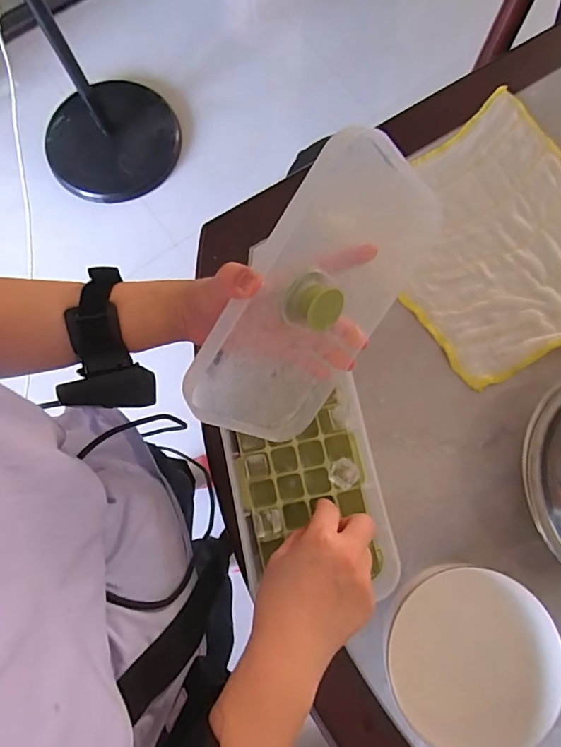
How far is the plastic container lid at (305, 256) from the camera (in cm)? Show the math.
Edge pixels: (391, 139), (210, 425)
Physical size ≈ 25.0 cm
Apparent size = √((391 − 210)² + (425 − 139)²) = 338 px
Focal length ≈ 450 px
Depth = focal length × physical size ÷ apparent size = 450 × 25.0 ÷ 338 = 33.3 cm
